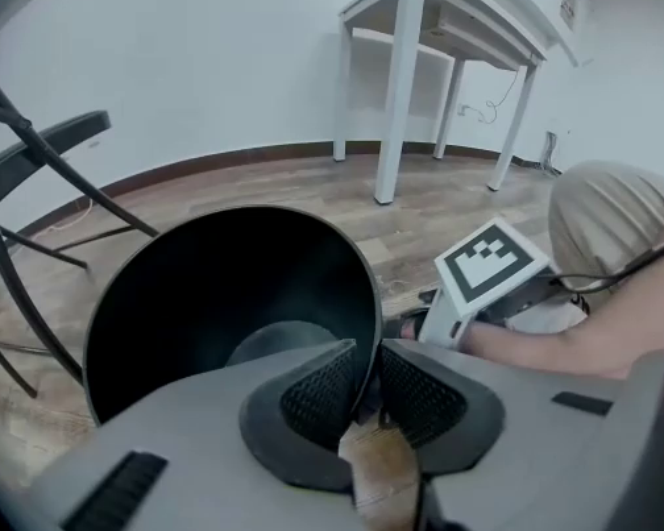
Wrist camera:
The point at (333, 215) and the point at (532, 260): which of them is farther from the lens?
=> The point at (333, 215).
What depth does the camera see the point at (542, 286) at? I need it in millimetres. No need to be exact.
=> 98 mm.
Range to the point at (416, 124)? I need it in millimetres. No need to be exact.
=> 1037 mm.
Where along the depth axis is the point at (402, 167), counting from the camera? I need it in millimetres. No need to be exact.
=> 962 mm.
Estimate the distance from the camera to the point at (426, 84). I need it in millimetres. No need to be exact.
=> 843 mm.
